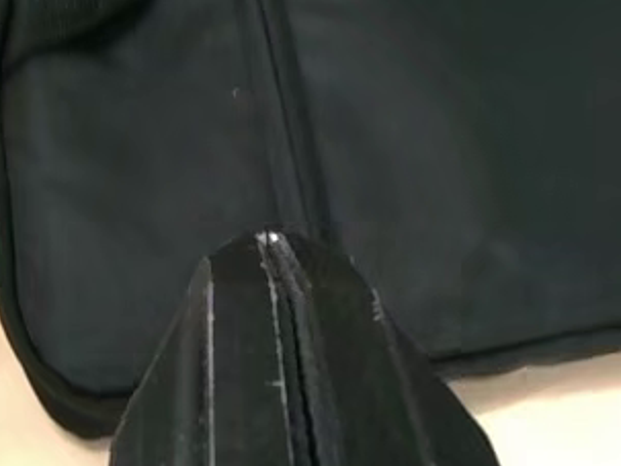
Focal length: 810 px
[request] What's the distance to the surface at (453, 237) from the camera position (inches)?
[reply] 8.7
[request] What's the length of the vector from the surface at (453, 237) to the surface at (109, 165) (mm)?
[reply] 96
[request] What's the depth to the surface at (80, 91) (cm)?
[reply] 23.3
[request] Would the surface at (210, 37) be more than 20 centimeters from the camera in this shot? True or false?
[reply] True.
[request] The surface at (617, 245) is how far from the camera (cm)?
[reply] 22.4
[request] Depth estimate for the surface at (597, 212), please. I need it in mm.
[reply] 228
